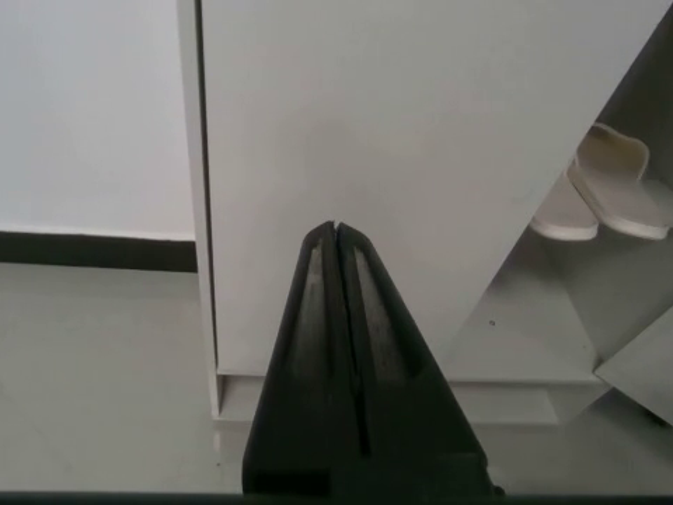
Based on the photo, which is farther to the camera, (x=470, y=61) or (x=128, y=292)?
(x=128, y=292)

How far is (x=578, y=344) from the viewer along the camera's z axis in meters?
0.59

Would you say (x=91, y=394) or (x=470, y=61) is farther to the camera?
(x=91, y=394)

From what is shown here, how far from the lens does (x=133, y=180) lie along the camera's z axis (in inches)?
23.24

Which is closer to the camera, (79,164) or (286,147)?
(286,147)

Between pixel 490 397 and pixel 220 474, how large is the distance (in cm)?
37.2

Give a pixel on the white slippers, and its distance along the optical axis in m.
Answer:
(610, 190), 0.454 m

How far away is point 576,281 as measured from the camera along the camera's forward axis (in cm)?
63.4

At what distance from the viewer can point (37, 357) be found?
0.58 metres

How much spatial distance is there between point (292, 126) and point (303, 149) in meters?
0.02

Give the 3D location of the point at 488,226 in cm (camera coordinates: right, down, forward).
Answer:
(10.6, -1.8, 33.5)

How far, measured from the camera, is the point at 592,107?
271 millimetres

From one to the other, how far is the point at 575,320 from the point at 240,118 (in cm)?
53.7

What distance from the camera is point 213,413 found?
546 millimetres

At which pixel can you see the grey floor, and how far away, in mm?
(18, 379), 560 mm

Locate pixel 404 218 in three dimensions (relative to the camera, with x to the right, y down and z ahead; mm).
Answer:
(45, -24, 321)

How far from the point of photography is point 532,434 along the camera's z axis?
2.112 feet

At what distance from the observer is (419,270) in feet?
1.19

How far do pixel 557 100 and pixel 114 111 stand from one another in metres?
0.47
